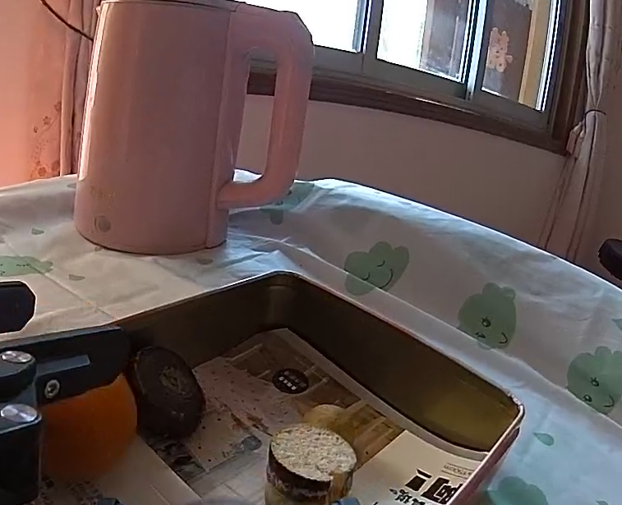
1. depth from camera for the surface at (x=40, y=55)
The depth is 84.0 centimetres.
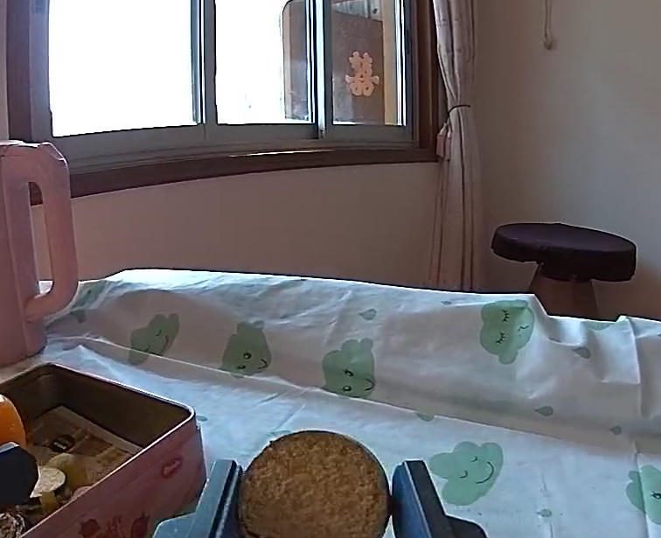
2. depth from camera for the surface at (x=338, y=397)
The depth is 38.9 centimetres.
